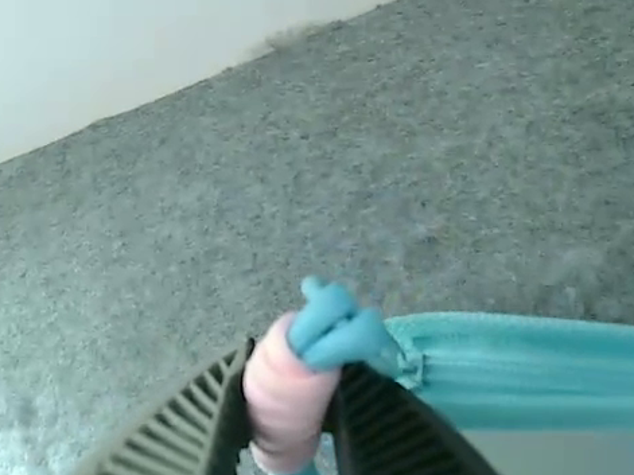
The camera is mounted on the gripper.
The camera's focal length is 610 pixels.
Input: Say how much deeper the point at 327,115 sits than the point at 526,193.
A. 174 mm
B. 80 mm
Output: B. 80 mm
